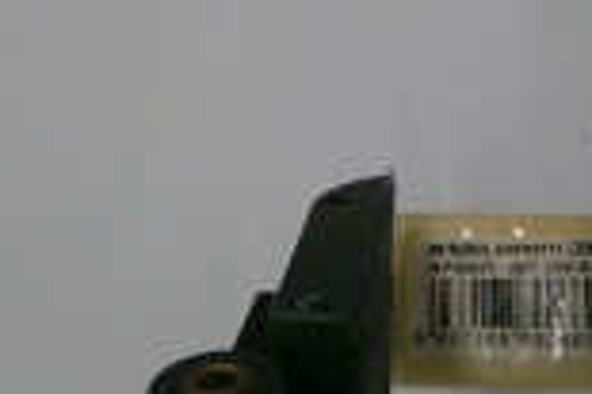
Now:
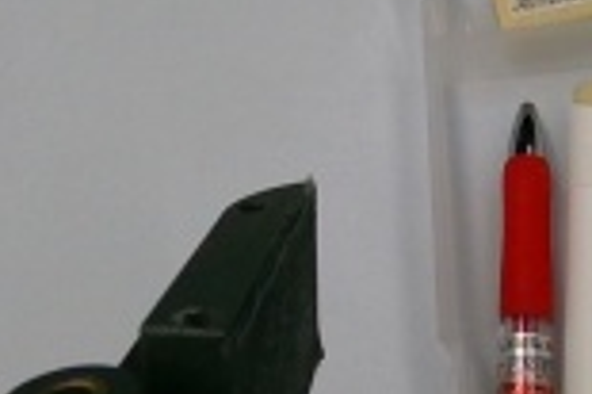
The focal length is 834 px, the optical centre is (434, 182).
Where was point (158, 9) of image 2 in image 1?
hidden
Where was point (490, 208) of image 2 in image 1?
out of view
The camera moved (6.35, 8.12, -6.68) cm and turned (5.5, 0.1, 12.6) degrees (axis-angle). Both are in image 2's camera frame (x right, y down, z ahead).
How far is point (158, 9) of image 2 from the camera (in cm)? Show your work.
Match in image 1: hidden, so can't triangulate
Estimated depth ≈ 23.9 cm
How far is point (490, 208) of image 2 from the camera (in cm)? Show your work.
Match in image 1: out of view, so can't triangulate
Estimated depth ≈ 20.1 cm
